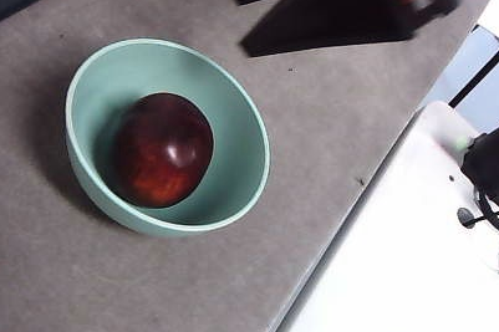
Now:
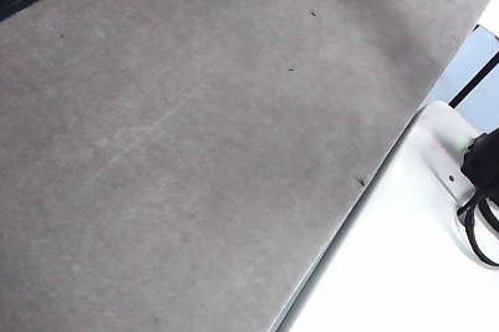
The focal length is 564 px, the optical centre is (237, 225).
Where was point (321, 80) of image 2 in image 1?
[321, 80]
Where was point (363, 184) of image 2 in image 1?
[363, 184]
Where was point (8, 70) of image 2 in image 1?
[7, 70]
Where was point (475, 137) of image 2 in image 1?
[475, 137]
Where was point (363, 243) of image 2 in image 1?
[363, 242]
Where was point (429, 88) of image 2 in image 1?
[429, 89]
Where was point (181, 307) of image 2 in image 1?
[180, 307]
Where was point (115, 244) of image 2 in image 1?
[114, 243]
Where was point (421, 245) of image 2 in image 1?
[421, 245]
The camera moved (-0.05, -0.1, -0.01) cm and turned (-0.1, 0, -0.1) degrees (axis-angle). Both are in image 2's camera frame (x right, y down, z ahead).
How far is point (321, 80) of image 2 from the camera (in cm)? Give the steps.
In image 1: (321, 80)
Lens distortion: small
Without the rotation = (321, 80) rotated by (0.1, 0, 0.1) degrees = (321, 79)
Disparity in y = 79 - 80 = -1 px, too small to triangulate
Estimated depth ≈ 47.0 cm
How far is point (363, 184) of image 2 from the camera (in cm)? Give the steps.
In image 1: (363, 184)
Lens distortion: small
Without the rotation = (363, 184) rotated by (0.1, 0, 0.1) degrees = (363, 183)
Disparity in y = 183 - 184 = -1 px, too small to triangulate
Estimated depth ≈ 44.7 cm
